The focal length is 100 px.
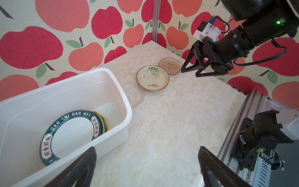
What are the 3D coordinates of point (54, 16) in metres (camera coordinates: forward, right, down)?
(0.416, -0.367, -0.277)

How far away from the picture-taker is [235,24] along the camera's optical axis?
19.43 inches

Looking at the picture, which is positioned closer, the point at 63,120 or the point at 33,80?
the point at 63,120

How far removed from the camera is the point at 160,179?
0.339 metres

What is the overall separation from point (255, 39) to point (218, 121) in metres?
0.352

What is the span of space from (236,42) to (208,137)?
0.339 meters

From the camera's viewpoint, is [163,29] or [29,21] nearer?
[29,21]

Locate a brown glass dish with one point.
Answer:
(170, 65)

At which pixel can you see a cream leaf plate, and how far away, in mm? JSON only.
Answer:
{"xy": [153, 78], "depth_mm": 602}

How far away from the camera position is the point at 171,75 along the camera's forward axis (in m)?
0.622

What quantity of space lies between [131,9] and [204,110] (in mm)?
669

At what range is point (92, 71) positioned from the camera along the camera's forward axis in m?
0.359

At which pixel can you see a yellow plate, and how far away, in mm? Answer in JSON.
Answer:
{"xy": [104, 122], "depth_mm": 412}

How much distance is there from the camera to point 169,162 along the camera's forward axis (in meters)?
0.368

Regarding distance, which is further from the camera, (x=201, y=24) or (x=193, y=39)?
(x=193, y=39)

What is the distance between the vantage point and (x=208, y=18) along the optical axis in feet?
1.827

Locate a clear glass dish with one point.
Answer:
[134, 94]

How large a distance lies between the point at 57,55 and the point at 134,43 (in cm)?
46.6

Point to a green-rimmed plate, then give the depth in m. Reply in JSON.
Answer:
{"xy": [71, 134], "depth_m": 0.368}

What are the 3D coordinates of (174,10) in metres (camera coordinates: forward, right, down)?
(0.664, 0.175, -0.479)

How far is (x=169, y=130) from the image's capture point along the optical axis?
43.2 centimetres

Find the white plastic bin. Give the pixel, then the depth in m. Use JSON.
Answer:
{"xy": [48, 97], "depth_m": 0.332}

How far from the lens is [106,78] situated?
37.3 centimetres
